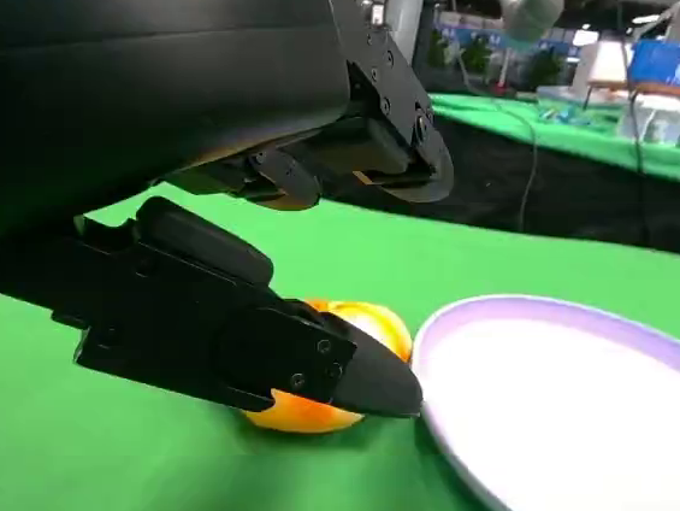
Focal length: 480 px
Say the depth of the bread. Give it in mm. Return JSON.
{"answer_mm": 200}

